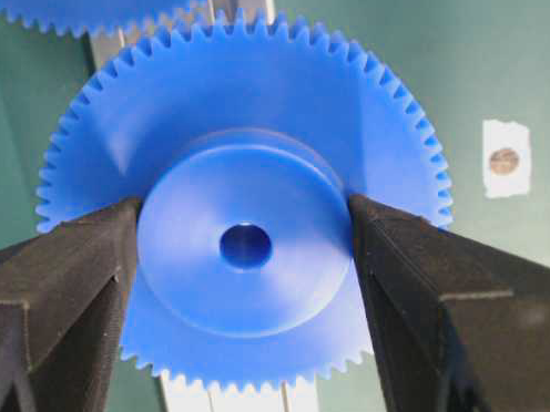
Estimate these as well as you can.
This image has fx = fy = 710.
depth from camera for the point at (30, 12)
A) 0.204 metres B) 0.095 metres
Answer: A
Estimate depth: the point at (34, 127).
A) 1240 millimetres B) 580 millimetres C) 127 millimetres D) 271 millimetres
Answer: D
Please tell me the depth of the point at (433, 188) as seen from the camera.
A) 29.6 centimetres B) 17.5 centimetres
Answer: B
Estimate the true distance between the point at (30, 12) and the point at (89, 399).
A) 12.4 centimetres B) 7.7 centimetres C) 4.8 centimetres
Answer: A
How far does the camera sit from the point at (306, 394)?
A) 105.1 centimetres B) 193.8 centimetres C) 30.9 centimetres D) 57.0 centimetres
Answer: C
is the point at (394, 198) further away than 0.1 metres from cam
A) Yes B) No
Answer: A
